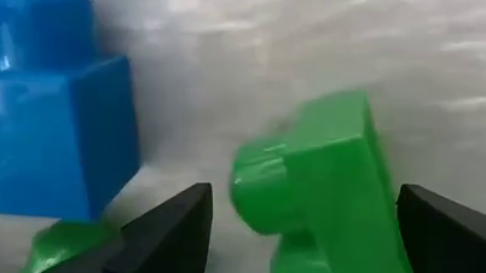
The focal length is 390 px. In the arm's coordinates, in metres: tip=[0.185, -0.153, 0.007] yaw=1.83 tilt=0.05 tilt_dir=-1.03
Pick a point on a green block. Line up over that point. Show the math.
Green block: at (327, 213)
Spot straight below the gripper: (293, 200)
Offset right in the image ≈ 0.006 m
Offset up in the image ≈ 0.010 m, after correcting for the viewing angle (in raw pixels, the point is below the landing spot)
Image right, in the arm's axes = (cos(yaw), sin(yaw)) = (cos(1.83), sin(1.83)) = (-0.256, 0.967)
Image up, in the arm's axes = (-sin(yaw), cos(yaw)) = (-0.967, -0.256)
Move = offset right × image right + offset up × image up = 0.006 × (-0.256, 0.967) + 0.010 × (-0.967, -0.256) = (-0.011, 0.003) m
Goal = tip + move = (0.185, -0.153) + (-0.011, 0.003) = (0.174, -0.150) m
Length of the move = √((-0.011)² + 0.003²) = 0.011 m
Lined up to begin with (within 0.02 m)? 0.011 < 0.02, so yes
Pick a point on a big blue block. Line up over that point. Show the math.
Big blue block: at (0, 104)
Spot straight below the gripper: (293, 200)
Offset right in the image ≈ -0.065 m
Offset up in the image ≈ 0.032 m
Image right, in the arm's axes = (cos(yaw), sin(yaw)) = (cos(1.83), sin(1.83)) = (-0.256, 0.967)
Image up, in the arm's axes = (-sin(yaw), cos(yaw)) = (-0.967, -0.256)
Move = offset right × image right + offset up × image up = -0.065 × (-0.256, 0.967) + 0.032 × (-0.967, -0.256) = (-0.014, -0.071) m
Goal = tip + move = (0.185, -0.153) + (-0.014, -0.071) = (0.171, -0.224) m
Length of the move = √((-0.014)² + (-0.071)²) = 0.072 m
Lined up to begin with (within 0.02 m)? 0.072 ≥ 0.02, so no
